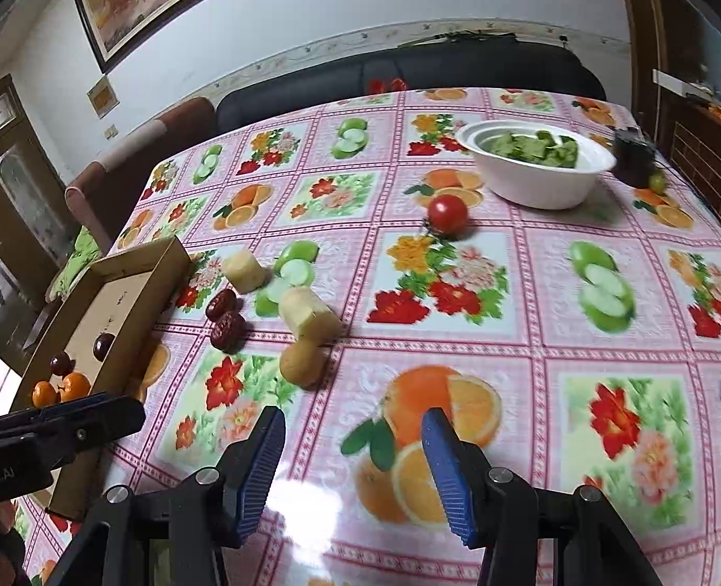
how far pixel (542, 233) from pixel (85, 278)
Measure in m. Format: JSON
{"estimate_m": 0.551}
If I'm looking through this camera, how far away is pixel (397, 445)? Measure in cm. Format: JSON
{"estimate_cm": 14.9}
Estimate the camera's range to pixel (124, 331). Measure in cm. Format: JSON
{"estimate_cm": 22.1}
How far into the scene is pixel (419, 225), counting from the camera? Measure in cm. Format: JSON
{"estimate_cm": 26.8}
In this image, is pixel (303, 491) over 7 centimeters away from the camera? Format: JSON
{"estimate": true}
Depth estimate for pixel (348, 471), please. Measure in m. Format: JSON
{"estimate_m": 0.145}
